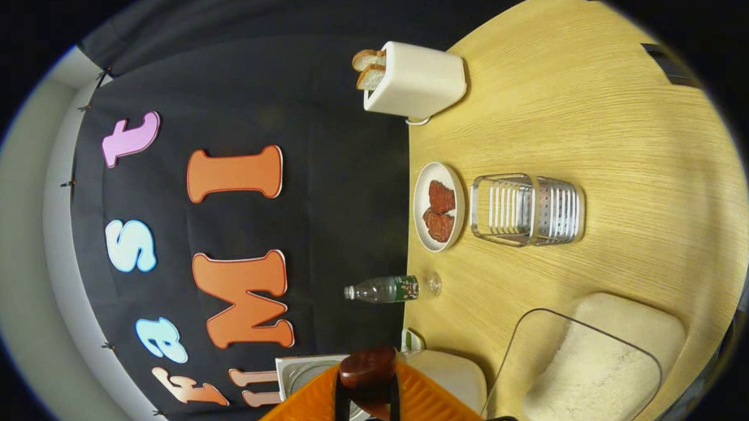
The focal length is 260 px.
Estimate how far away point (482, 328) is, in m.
0.417
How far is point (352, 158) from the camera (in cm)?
69.5
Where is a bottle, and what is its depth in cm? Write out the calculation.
Position in the image: (391, 288)
Opposite edges: (344, 292), (439, 286)
Size in pixels = √((439 - 344)² + (292 - 286)²) = 95 px
Physical size ≈ 21.2 cm
Depth = focal length × physical size / size in pixels = 260 × 21.2 / 95 = 58.0 cm
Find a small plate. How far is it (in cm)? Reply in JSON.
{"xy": [435, 171], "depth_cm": 49.9}
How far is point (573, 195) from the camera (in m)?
0.195
